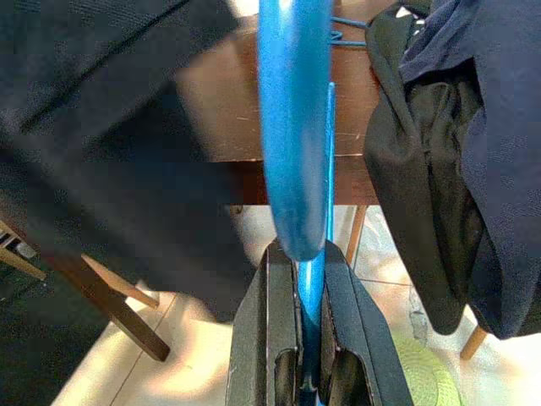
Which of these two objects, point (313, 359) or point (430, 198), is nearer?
point (313, 359)

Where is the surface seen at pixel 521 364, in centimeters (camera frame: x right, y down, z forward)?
(57.5, 39.3, 79.5)

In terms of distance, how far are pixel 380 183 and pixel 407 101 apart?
0.085 metres

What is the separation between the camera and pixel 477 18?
0.296 metres

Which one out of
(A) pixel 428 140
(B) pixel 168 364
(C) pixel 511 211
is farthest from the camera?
(B) pixel 168 364

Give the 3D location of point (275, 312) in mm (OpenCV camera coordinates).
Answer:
(1, 25, 72)

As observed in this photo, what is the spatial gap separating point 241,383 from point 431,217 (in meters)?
0.279

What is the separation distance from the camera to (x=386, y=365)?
64mm

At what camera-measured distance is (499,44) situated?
10.45 inches

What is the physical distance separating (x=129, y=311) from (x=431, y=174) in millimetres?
814

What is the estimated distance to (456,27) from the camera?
0.315 m

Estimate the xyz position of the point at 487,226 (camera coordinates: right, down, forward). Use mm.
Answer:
(161, 24, 257)

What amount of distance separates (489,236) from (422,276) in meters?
0.099

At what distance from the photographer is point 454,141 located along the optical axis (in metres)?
0.278

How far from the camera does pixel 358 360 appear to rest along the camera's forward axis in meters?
0.064

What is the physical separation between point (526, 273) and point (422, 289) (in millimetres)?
119

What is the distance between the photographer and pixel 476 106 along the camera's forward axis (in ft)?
0.936

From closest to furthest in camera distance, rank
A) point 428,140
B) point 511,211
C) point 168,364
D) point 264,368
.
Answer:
point 264,368 < point 511,211 < point 428,140 < point 168,364

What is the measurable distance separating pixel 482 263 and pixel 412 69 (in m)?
0.191

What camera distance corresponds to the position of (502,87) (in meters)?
0.250

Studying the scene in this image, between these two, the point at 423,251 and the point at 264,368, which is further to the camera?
the point at 423,251

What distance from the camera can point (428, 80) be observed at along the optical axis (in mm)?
328

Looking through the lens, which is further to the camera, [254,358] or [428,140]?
[428,140]
